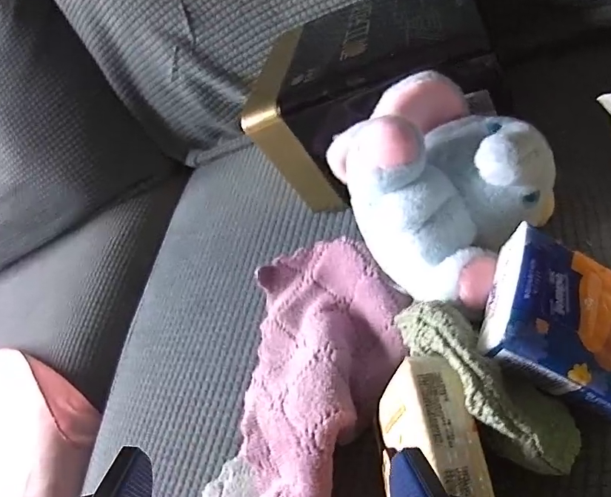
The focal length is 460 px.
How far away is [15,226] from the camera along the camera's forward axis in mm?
522

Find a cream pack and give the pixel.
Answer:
[444, 458]

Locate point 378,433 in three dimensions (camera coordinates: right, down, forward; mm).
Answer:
(36, 87, 205)

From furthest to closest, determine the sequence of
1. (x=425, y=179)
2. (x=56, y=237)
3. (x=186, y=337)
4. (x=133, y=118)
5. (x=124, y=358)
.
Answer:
(x=56, y=237) > (x=133, y=118) > (x=124, y=358) > (x=186, y=337) > (x=425, y=179)

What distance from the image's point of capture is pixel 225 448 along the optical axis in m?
0.25

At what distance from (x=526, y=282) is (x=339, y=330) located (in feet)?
0.34

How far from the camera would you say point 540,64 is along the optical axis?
30.3cm

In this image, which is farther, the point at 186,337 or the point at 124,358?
the point at 124,358

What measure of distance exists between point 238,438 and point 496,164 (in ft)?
0.66

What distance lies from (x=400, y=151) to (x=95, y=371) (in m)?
0.34

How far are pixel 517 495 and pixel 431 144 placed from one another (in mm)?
161

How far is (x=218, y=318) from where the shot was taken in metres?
0.32

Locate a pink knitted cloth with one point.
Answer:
(310,392)

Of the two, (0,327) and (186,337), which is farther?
(0,327)

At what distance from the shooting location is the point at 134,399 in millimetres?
320

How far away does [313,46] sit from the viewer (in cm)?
28.2

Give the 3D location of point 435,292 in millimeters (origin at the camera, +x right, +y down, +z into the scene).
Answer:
(55, 17, 189)

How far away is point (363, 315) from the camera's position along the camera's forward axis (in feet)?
0.78

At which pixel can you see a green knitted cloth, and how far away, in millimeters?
[498, 400], 143 millimeters

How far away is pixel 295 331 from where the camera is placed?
0.27 m
